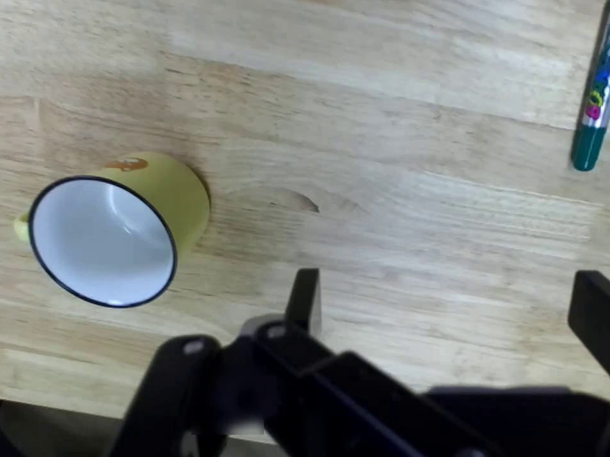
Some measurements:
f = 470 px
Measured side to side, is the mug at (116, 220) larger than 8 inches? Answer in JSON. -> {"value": false}
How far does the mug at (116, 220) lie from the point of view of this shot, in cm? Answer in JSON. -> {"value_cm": 35.3}
